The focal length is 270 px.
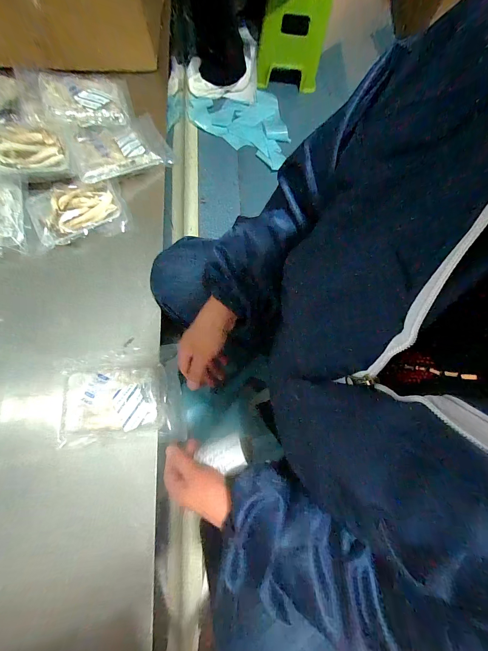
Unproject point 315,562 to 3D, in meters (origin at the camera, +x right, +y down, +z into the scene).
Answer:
(0.074, 0.247, 0.286)

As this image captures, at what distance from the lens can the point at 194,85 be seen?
1170mm

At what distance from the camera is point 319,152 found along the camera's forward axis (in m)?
0.299

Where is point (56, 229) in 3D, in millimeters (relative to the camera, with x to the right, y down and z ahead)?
(-360, -185, 526)

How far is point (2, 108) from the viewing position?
558mm

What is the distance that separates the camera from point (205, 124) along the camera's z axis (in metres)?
1.107

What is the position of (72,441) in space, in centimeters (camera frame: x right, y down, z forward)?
(-27.0, 18.3, 43.1)

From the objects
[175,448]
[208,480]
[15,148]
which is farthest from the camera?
[15,148]

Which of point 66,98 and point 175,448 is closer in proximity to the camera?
point 175,448

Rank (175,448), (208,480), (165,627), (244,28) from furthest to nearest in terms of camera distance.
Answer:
(244,28) → (165,627) → (175,448) → (208,480)

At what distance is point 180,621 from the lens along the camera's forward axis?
0.594m

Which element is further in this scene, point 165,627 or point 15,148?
point 165,627

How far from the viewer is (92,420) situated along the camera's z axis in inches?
17.35

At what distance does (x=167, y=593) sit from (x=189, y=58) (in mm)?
1716

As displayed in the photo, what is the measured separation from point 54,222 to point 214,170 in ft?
2.367

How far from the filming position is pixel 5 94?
1.868 ft

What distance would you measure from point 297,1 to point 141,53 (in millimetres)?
585

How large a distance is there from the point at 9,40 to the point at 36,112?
494mm

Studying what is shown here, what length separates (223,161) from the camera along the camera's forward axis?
1.104m

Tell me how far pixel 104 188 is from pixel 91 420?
1.458 ft

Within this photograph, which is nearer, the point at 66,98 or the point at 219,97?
the point at 66,98

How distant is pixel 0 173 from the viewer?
502 mm

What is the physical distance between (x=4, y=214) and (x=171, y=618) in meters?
0.887
